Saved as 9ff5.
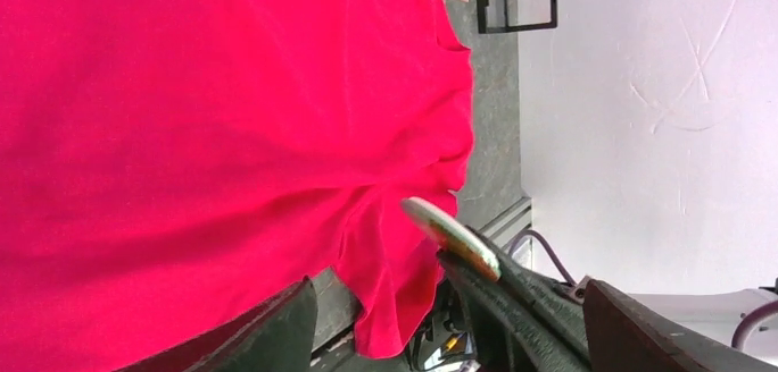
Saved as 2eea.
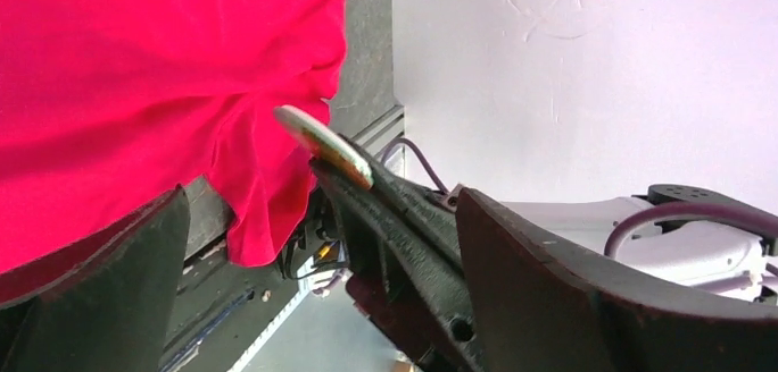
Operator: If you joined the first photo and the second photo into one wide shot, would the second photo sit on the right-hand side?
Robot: yes
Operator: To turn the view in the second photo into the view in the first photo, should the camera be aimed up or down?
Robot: up
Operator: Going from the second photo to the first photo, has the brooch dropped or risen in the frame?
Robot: dropped
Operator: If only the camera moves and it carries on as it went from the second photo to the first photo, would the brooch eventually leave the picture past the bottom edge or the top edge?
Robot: the bottom edge
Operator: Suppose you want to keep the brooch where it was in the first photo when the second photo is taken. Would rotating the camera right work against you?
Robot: yes
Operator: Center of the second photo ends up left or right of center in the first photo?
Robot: right
